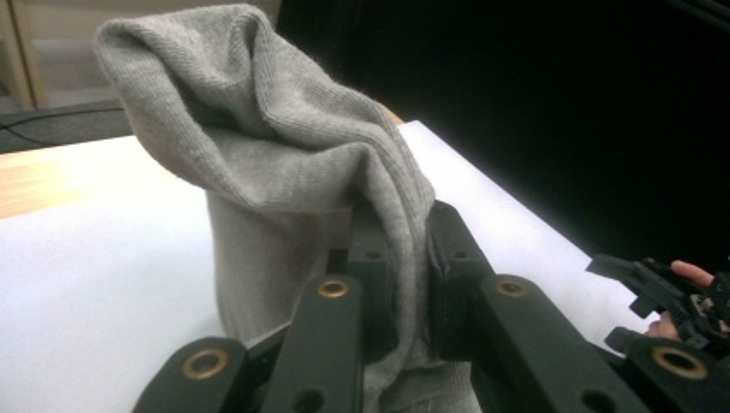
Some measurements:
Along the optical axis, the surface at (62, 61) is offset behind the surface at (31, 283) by 3.2 feet.
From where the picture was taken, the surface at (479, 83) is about 4.1 feet away.
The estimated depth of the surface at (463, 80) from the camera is 4.1 feet.
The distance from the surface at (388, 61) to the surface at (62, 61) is 3.7 feet.
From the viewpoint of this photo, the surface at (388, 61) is 4.6 feet away.
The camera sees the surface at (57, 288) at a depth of 0.9 feet.
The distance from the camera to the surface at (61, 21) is 3.8 feet.
